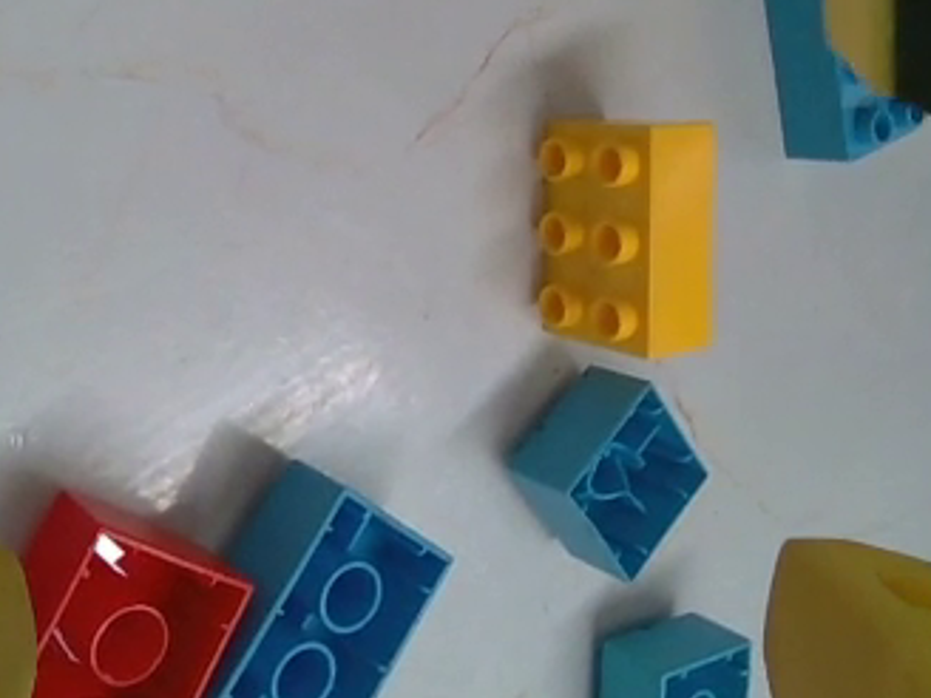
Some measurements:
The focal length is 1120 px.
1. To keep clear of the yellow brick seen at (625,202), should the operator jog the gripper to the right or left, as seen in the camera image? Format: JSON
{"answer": "left"}
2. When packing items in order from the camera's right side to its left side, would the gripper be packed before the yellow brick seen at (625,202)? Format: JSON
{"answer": "no"}
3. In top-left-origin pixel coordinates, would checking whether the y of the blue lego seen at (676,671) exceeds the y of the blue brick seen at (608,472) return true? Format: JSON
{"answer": "yes"}
